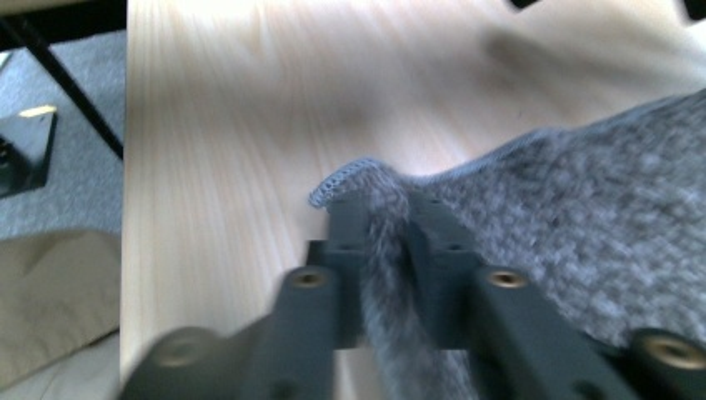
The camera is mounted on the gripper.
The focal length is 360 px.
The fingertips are 23 mm off the table.
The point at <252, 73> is 0 mm above the table.
